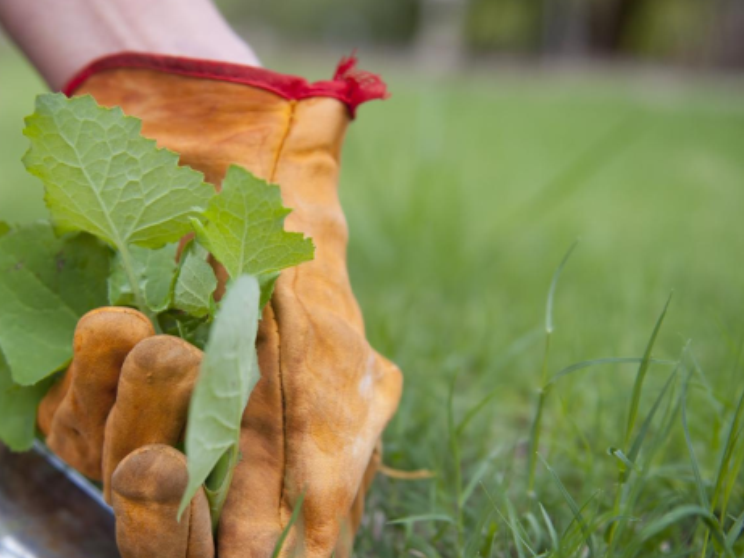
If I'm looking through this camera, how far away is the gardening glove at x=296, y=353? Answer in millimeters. roughly 309 mm
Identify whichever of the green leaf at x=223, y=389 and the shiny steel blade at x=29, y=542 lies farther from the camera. the shiny steel blade
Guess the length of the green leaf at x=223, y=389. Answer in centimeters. roughly 6.3 cm
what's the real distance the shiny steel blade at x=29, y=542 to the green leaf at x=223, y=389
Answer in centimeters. roughly 12.9 cm
